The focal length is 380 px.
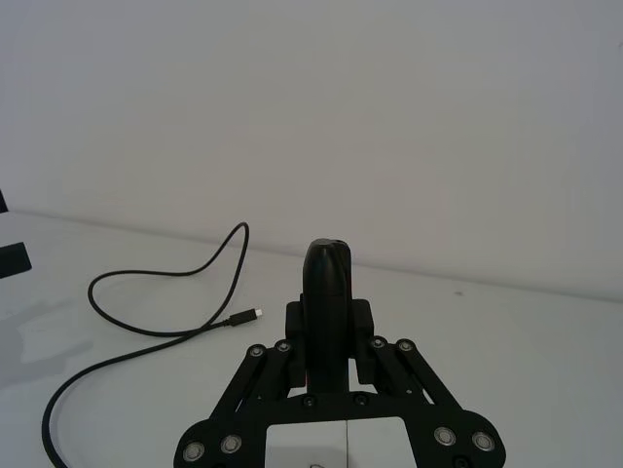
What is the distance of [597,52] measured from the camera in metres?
0.387

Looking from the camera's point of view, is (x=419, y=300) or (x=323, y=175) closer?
(x=419, y=300)

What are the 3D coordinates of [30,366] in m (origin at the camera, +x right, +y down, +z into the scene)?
(-0.247, 0.116, 0.335)

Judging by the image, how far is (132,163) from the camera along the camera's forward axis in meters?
0.606

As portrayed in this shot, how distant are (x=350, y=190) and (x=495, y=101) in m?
0.204

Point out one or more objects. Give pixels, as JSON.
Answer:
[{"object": "cable", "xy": [240, 239]}]

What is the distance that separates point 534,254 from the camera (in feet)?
1.593

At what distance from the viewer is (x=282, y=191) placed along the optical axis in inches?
21.38

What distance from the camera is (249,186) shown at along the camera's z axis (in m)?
0.554

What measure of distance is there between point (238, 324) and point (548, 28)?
0.440 m

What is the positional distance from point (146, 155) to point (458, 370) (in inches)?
20.53

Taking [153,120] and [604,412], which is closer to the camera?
[604,412]

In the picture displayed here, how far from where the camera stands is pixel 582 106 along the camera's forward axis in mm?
406

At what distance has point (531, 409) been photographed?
303 millimetres

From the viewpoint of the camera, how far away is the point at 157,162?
0.592m

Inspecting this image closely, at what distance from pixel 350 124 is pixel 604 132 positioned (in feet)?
0.913

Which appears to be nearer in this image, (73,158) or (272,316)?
(272,316)

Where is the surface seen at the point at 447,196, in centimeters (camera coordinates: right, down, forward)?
(18.0, -4.9, 50.0)
